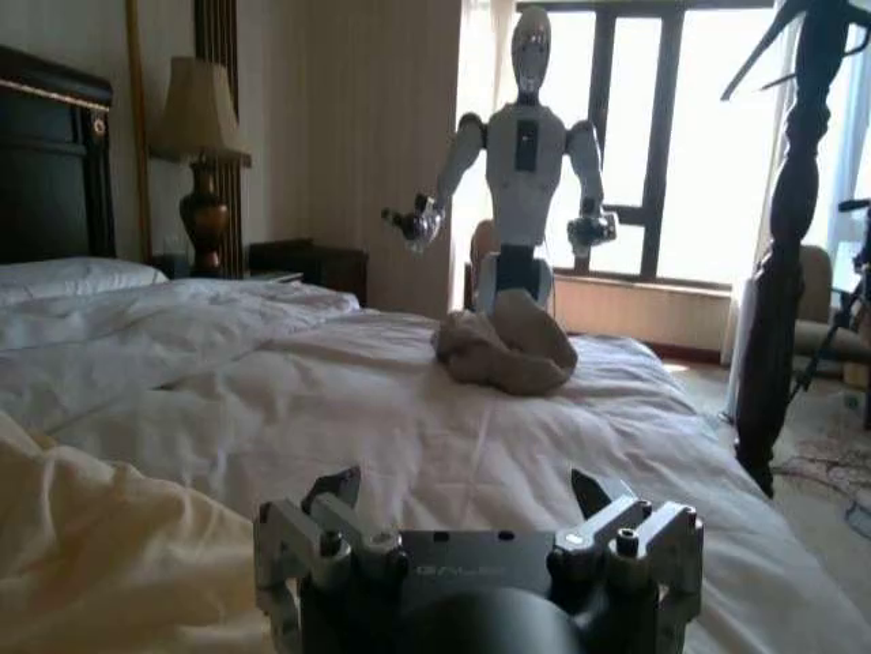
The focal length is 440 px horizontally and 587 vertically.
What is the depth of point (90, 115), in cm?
173.5
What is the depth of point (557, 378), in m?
0.984
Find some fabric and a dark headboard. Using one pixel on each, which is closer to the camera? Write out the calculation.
Fabric: pixel (482, 357), depth: about 100.2 cm
Dark headboard: pixel (56, 194), depth: about 164.3 cm
Depths: 100.2 < 164.3
Closer: fabric
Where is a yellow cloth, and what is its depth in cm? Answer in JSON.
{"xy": [123, 562], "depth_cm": 33.8}
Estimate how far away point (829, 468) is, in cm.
223.5
